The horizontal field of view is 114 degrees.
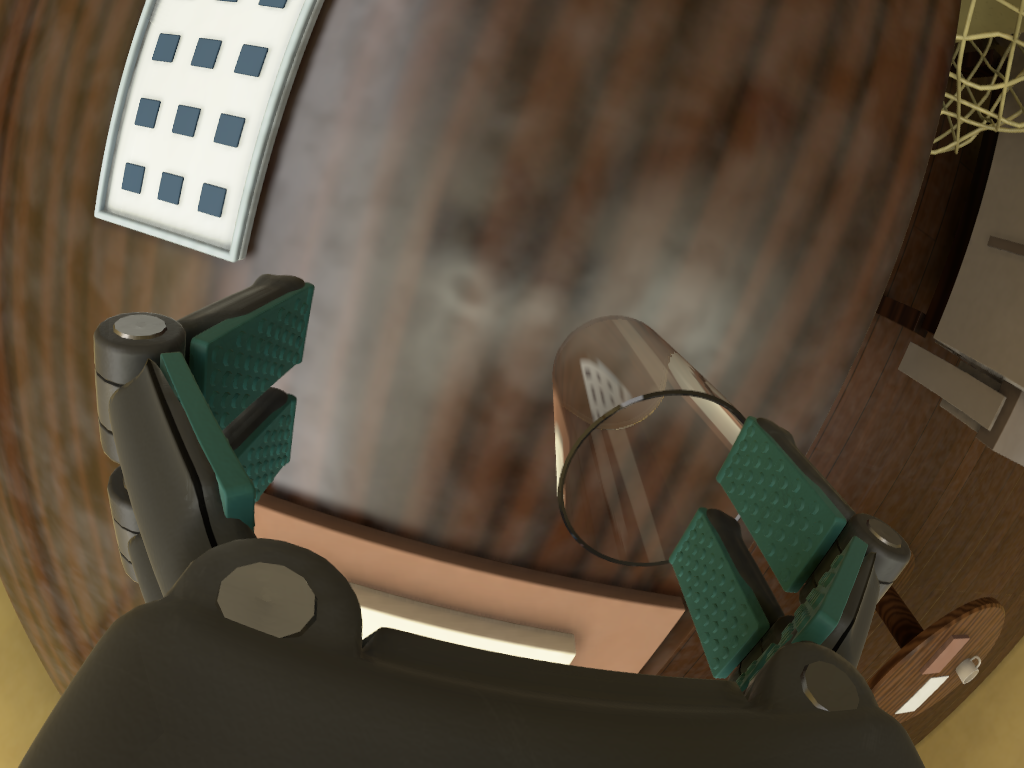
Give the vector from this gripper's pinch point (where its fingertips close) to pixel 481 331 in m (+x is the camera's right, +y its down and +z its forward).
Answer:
(-0.016, -0.041, 0.136)

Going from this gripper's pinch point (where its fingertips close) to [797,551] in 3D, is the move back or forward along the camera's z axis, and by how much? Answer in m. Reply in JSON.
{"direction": "back", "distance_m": 0.037}

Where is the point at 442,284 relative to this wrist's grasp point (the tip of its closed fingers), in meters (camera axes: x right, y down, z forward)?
(-0.035, -0.064, 0.126)

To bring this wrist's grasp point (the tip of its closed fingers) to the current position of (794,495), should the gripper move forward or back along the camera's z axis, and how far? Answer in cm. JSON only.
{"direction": "back", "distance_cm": 3.0}

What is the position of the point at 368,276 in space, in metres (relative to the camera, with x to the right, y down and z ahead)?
(-0.073, -0.055, 0.253)

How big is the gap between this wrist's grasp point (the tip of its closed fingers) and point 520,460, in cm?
16.8

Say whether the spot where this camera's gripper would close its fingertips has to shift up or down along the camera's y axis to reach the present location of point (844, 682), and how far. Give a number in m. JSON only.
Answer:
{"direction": "down", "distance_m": 0.019}

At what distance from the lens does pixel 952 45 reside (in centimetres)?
18.6

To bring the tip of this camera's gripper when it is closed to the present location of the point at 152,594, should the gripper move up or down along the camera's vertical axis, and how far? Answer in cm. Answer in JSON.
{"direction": "down", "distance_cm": 2.0}

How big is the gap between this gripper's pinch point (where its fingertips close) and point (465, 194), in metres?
0.154

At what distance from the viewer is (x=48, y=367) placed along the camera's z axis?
27.3 centimetres

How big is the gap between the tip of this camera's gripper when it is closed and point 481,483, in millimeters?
178

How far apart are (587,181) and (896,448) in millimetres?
1885

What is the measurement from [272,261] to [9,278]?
0.245 metres

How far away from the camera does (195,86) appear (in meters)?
0.203

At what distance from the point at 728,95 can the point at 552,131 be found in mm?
93

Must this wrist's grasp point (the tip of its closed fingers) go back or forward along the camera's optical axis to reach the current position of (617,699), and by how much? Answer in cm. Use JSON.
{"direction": "back", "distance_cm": 8.9}

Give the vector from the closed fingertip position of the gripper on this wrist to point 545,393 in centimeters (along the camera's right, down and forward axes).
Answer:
(1.8, -0.9, 14.9)

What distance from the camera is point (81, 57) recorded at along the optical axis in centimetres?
19.3

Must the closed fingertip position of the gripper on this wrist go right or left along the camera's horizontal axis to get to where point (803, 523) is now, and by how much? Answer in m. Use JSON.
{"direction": "right", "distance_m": 0.059}
